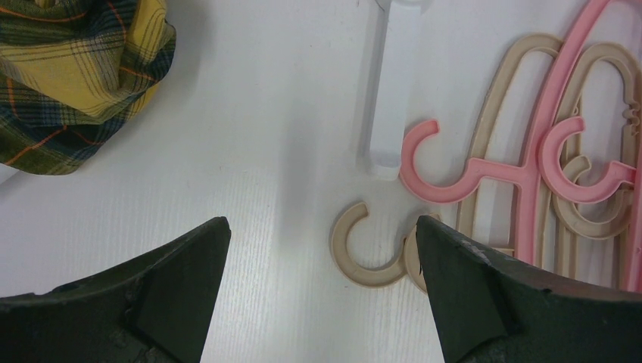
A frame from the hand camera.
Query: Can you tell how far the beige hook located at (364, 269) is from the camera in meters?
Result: ~0.295m
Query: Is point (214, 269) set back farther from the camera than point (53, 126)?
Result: no
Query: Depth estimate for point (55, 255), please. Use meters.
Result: ~0.283m
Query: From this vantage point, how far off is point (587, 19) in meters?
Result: ~0.313m
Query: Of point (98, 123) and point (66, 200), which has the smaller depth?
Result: point (98, 123)
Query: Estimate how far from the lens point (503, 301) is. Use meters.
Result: ~0.078m
